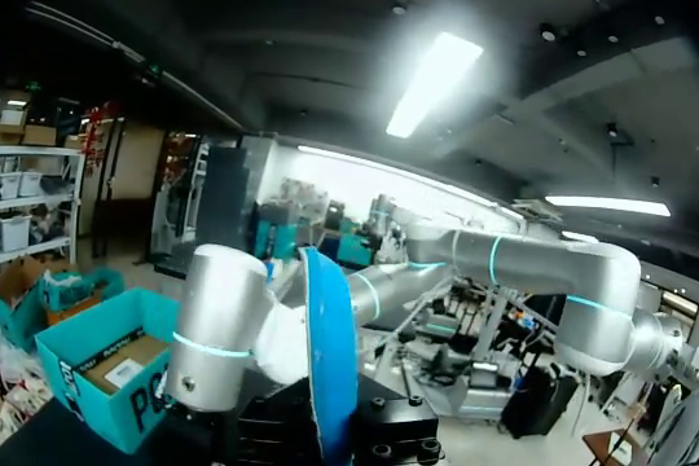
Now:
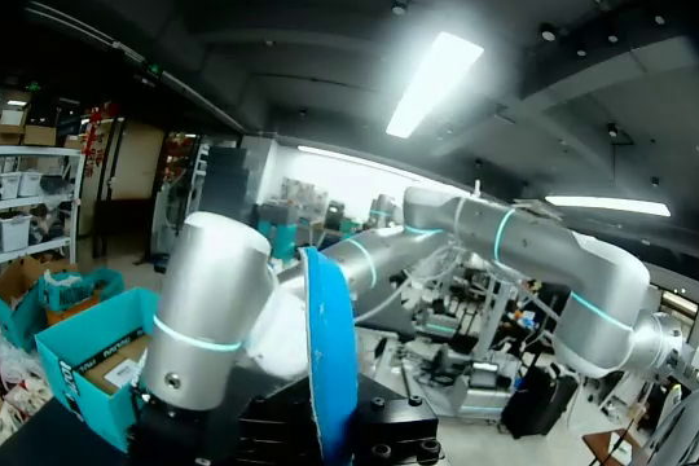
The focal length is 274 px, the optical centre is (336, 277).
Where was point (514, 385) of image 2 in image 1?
[514, 385]
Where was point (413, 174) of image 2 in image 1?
[413, 174]
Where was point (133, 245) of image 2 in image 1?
[133, 245]
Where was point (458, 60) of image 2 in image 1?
[458, 60]
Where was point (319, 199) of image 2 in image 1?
[319, 199]
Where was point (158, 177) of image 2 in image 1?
[158, 177]
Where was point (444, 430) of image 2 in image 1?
[444, 430]
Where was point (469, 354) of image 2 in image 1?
[469, 354]
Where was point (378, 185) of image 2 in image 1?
[378, 185]
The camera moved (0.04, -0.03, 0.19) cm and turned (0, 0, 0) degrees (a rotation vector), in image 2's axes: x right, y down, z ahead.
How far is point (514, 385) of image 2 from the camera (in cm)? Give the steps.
Match in image 1: (514, 385)
Lens distortion: too large to triangulate
Depth by eye ≈ 176.2 cm
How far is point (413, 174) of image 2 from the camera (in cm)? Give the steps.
Match in image 1: (413, 174)
Lens distortion: too large to triangulate
Depth by eye ≈ 480.9 cm
